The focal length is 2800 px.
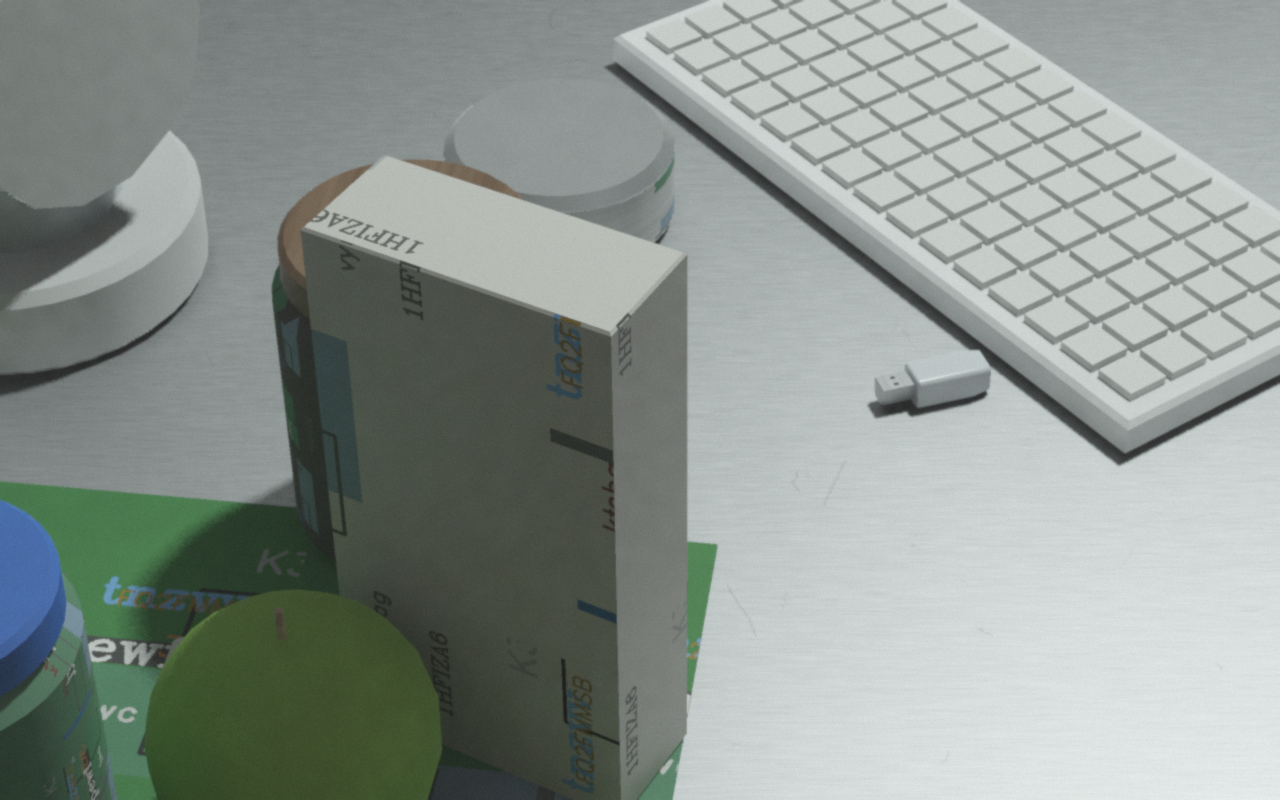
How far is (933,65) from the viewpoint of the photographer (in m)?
1.094

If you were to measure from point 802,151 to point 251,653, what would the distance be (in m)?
0.374

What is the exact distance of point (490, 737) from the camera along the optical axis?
2.693 feet

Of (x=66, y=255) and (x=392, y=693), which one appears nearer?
(x=392, y=693)

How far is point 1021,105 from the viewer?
107.2 cm

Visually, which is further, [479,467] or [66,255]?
[66,255]

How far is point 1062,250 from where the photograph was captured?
1.004 metres

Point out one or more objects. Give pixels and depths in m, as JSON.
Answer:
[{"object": "keyboard", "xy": [993, 194], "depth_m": 1.026}, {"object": "plug", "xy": [936, 379], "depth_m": 0.952}]

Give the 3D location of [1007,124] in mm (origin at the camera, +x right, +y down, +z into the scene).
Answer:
(140, -105, 1062)

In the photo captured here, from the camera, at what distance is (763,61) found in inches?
43.22

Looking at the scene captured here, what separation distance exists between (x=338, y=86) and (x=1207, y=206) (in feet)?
1.136

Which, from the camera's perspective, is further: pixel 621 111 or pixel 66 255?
pixel 621 111

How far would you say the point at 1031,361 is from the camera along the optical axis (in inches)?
37.85

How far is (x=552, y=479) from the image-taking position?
0.741 m

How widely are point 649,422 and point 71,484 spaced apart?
0.274m

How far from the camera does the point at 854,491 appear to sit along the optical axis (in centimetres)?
92.5

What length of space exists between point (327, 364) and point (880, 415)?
257 millimetres

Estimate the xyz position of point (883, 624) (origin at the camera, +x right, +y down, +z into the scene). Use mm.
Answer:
(76, 70, 877)
